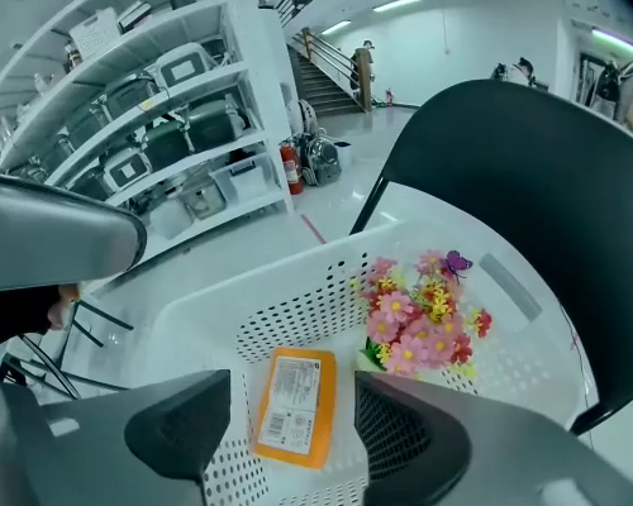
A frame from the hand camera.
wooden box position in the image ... can't see any wooden box
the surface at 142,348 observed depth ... 31 inches
